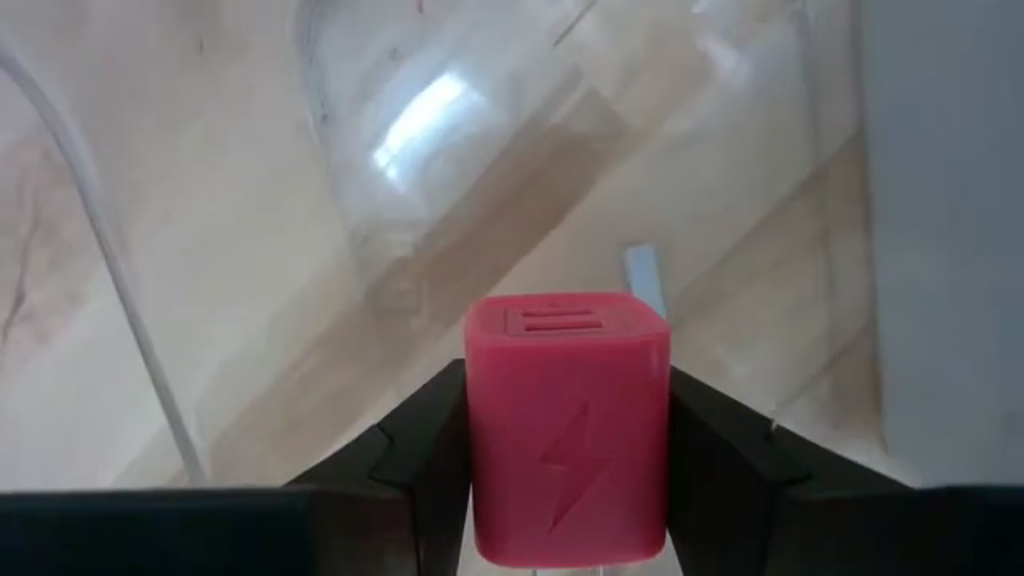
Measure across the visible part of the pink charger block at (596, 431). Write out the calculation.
Physical size: about 3.2 cm
Edges: (471, 431), (668, 431)
Size in the image = 668 - 471 = 197 px
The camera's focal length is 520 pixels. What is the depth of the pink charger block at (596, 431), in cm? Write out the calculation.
Depth = focal length * physical size / size in the image = 520 * 3.2 / 197 = 8.4 cm
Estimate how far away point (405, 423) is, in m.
0.075
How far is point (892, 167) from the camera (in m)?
0.150
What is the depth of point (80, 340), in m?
0.159
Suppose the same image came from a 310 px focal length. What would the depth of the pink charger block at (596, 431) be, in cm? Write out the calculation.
Depth = focal length * physical size / size in the image = 310 * 3.2 / 197 = 5.0 cm
